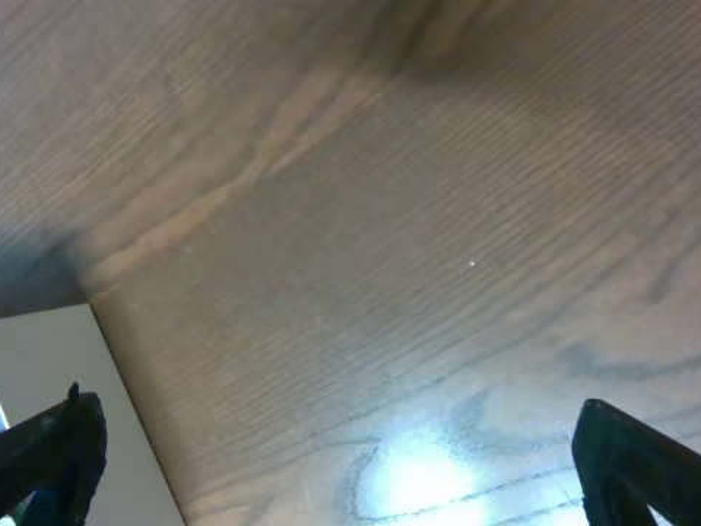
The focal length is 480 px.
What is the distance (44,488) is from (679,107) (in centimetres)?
30.1

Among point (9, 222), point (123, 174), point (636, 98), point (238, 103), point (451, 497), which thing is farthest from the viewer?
point (9, 222)

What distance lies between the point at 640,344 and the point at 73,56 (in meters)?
0.416

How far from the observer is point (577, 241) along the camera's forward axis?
26.1cm

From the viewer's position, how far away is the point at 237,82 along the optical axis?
307 millimetres

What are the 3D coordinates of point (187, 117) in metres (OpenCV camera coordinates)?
(-0.111, -0.099, 0.318)

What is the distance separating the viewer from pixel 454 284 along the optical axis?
279 millimetres

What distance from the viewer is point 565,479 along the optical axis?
10.62 inches

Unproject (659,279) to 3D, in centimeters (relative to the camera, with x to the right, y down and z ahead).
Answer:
(16.3, 0.9, 25.2)

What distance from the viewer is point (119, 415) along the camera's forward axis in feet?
1.064

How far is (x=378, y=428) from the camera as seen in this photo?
296 millimetres

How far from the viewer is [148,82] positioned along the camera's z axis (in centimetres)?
32.4

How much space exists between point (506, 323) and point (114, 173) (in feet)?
0.931

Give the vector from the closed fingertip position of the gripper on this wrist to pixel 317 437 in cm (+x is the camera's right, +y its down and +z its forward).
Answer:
(-1.9, 7.9, 21.2)

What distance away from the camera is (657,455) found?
0.239ft

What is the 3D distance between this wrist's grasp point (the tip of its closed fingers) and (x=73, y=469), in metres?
0.049

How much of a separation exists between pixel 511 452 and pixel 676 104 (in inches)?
8.17

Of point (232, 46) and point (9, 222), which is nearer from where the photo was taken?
point (232, 46)

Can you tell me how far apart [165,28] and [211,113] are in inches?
2.73

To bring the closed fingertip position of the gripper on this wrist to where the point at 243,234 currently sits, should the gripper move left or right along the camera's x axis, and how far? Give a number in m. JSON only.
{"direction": "left", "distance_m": 0.068}

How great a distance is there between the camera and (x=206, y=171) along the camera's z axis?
316 mm

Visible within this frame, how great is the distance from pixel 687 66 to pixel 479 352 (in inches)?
7.24

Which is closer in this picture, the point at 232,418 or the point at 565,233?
the point at 565,233

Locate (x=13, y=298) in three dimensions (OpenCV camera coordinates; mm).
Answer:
(-267, 28, 366)

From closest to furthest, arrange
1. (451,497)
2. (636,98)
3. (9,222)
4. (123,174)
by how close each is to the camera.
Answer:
1. (636,98)
2. (451,497)
3. (123,174)
4. (9,222)

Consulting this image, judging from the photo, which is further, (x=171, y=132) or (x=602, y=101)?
(x=171, y=132)

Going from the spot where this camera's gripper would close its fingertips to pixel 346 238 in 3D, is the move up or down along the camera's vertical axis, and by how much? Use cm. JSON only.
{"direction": "up", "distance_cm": 4.9}
